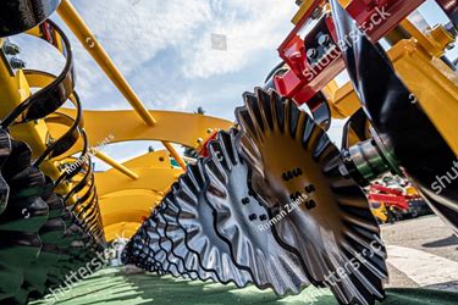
- Which of the spot at [368, 273] or the yellow painted beam located at [138, 131] is the shorter distance from the camera?
A. the spot at [368, 273]
B. the yellow painted beam located at [138, 131]
- A
- Estimate how far the serrated steel disc located at [312, 199] lies from the yellow painted beam located at [138, 131] in the physical scene.
A. 50 centimeters
B. 31 centimeters
C. 131 centimeters
D. 81 centimeters
- C
- From where this photo was taken, how far away is the serrated steel disc located at [312, 199]?
A. 130 centimeters
B. 77 centimeters
C. 45 centimeters
- B
- What's the range from the camera to the spot at [349, 281]?
A. 70 centimeters
B. 137 centimeters
- A
- Estimate the distance between the camera and the spot at [309, 160].
A. 116 centimeters
B. 76 centimeters
- B
- depth of the spot at [325, 148]
A. 34 centimeters
B. 74 centimeters
C. 340 centimeters
D. 159 centimeters
- B
- Please estimate how far the spot at [309, 160] lies from the spot at [325, 148].
A. 7 centimeters
B. 4 centimeters
- B
